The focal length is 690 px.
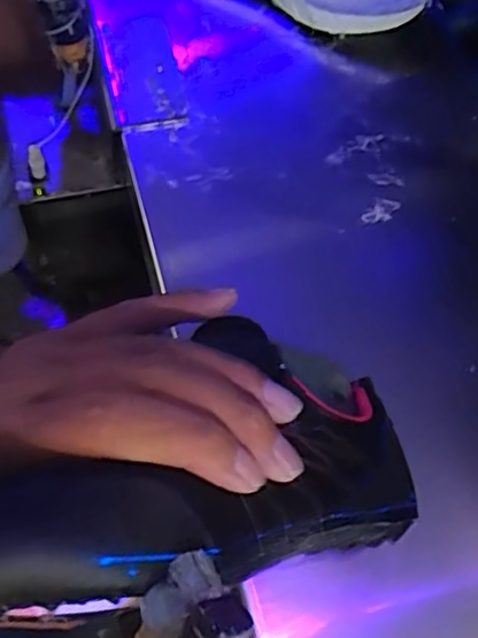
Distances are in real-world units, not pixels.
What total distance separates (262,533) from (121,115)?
27.9cm

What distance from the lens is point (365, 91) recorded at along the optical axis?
0.438 m

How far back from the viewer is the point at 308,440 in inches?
10.12

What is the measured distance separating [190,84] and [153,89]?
23 mm

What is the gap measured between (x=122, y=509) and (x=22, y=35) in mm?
482

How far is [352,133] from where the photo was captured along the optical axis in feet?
1.383

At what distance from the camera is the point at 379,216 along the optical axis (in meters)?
0.401

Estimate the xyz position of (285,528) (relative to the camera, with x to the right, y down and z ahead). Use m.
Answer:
(0.015, 0.068, 0.232)

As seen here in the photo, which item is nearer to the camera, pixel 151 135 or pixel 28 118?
pixel 151 135

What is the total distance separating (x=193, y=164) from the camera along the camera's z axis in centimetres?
40.2

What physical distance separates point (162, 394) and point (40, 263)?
1.119 feet

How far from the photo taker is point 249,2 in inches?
18.07

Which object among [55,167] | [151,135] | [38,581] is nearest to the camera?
[38,581]

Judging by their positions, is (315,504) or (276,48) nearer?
(315,504)

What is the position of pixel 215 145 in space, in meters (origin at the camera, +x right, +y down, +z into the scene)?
(-0.014, -0.104, 0.409)

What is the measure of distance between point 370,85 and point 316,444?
274mm

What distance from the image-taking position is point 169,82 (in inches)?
16.51

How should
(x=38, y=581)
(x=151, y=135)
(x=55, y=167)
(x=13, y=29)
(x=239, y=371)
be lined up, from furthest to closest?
(x=13, y=29) → (x=55, y=167) → (x=151, y=135) → (x=239, y=371) → (x=38, y=581)

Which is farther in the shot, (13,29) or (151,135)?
(13,29)

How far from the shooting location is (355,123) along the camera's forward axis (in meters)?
0.425

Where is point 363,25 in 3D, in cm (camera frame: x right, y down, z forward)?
(8.0, -18.7, 43.4)

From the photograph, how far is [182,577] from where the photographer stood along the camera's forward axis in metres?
0.183

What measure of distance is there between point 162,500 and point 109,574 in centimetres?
2.6
